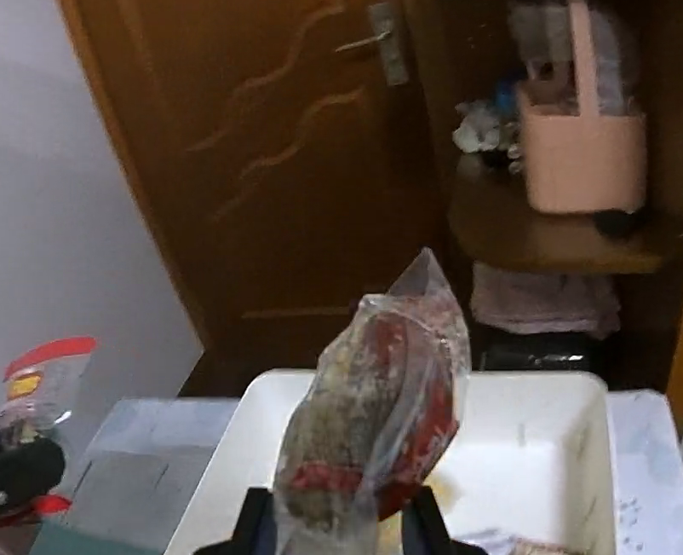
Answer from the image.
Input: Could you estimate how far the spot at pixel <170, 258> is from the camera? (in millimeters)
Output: Maybe 1560 mm.
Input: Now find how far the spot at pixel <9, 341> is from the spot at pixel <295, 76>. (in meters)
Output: They're about 0.896 m apart.
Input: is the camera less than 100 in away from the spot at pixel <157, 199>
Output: Yep.
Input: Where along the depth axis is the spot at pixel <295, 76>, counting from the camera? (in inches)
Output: About 46.3 in.
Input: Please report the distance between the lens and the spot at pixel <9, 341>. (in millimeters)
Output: Approximately 1004 mm.
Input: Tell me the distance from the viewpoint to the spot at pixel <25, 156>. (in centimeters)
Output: 107.2 cm.
